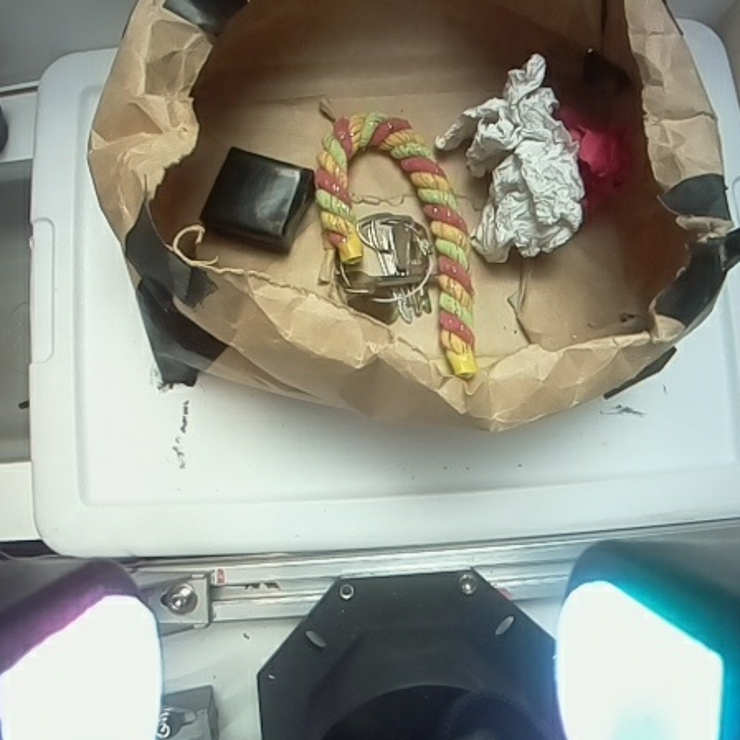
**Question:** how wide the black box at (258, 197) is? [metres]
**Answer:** 0.049 m

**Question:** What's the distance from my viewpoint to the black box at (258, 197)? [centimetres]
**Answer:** 27.7 cm

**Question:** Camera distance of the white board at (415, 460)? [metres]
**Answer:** 0.287 m

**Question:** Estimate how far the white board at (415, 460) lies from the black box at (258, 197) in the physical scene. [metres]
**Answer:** 0.158 m

